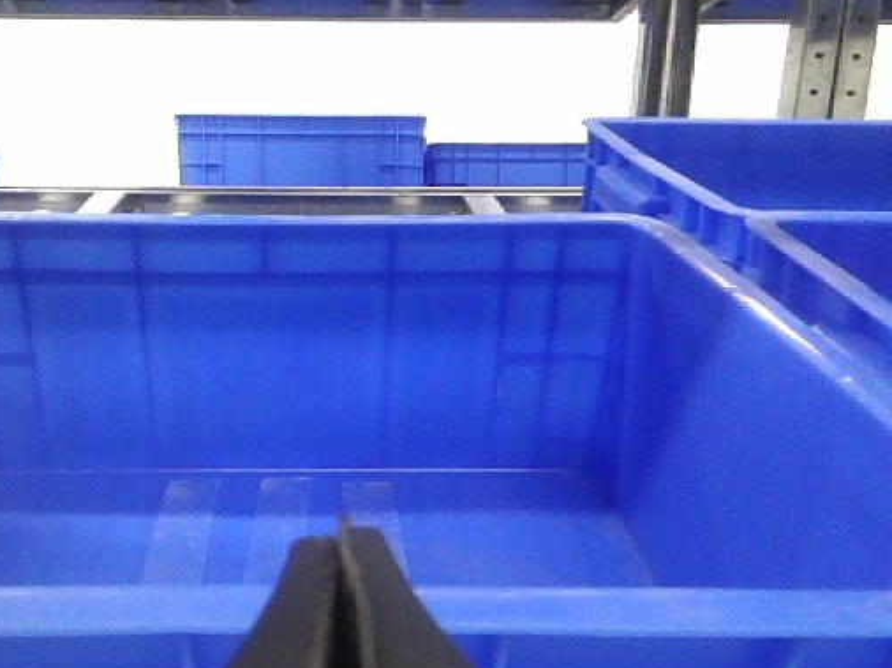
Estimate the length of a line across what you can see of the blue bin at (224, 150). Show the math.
Actual size ≈ 42.3 cm
Opposite edges: (180, 150), (421, 152)
Apparent size = √((421 − 180)² + (152 − 150)²) = 241 px
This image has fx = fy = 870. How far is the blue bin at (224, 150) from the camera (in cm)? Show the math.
Distance from the camera = focal length × actual size / apparent size = 870 × 42.3 / 241 = 152.7 cm
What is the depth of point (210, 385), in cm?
50.6
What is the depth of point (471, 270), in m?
0.481
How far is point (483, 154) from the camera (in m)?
1.872
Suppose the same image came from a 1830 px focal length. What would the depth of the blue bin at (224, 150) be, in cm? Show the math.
Distance from the camera = focal length × actual size / apparent size = 1830 × 42.3 / 241 = 321.2 cm
